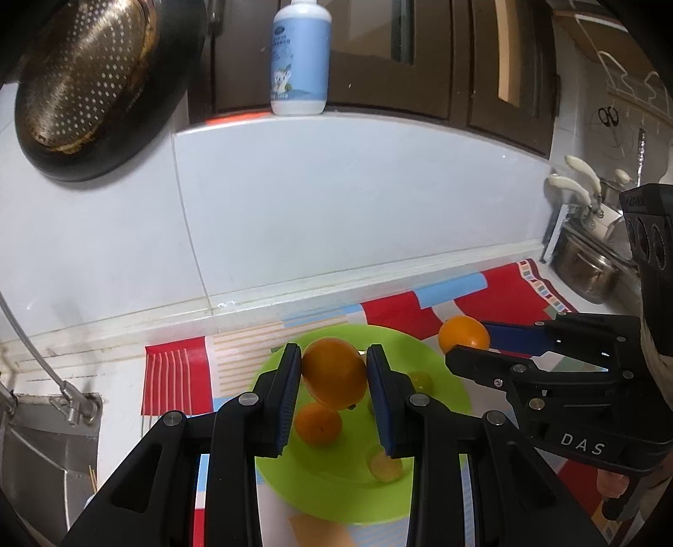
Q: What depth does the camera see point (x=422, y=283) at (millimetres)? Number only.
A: 370
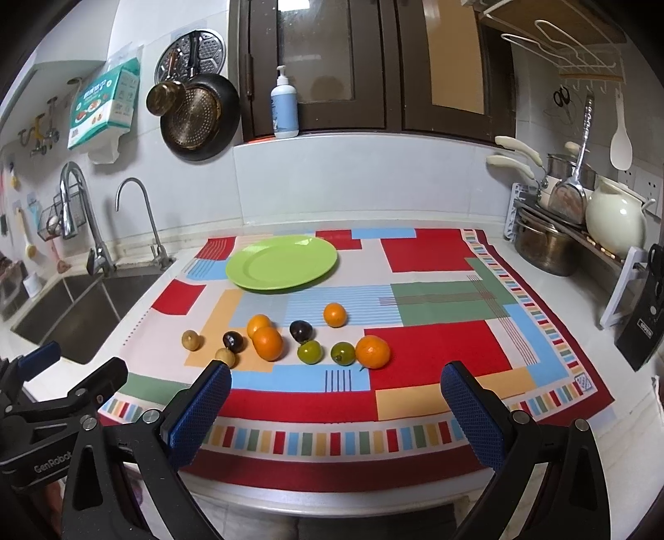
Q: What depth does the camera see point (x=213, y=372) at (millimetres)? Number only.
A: 92
